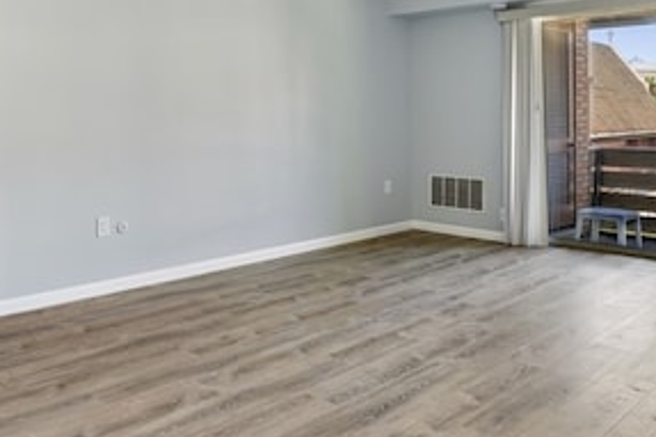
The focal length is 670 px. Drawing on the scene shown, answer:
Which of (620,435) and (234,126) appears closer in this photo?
(620,435)

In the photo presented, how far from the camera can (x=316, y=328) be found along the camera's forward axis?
3826 millimetres

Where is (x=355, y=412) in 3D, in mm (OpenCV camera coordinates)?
(114, 758, 2809)

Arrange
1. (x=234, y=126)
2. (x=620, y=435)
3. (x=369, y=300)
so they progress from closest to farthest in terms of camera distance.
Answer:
1. (x=620, y=435)
2. (x=369, y=300)
3. (x=234, y=126)

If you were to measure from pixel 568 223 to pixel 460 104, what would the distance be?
148 centimetres

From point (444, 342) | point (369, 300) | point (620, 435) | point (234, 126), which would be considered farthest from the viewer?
point (234, 126)

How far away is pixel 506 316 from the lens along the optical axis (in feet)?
13.1

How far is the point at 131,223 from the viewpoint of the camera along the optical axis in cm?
462

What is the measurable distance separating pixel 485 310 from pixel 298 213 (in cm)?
212

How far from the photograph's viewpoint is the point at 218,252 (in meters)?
5.17

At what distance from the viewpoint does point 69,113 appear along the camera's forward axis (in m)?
4.21

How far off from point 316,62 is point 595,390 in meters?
3.68

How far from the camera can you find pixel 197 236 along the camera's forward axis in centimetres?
502

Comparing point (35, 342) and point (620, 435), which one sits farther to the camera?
point (35, 342)

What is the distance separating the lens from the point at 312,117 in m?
5.78

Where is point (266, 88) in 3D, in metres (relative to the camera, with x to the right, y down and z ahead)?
(-0.50, -1.08, 5.37)

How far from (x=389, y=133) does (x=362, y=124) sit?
0.41 m

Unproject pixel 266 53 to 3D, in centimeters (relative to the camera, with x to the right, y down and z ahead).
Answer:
(-50, -135, 532)

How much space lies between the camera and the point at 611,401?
9.41ft

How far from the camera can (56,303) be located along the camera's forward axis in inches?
169

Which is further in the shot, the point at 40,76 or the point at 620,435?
the point at 40,76

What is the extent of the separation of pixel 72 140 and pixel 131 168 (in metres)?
0.45

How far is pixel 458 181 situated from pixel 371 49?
154cm
